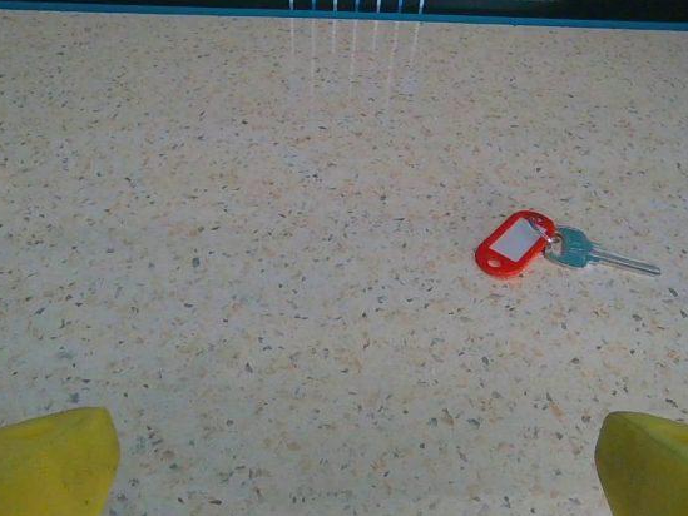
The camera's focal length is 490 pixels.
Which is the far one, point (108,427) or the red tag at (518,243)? the red tag at (518,243)
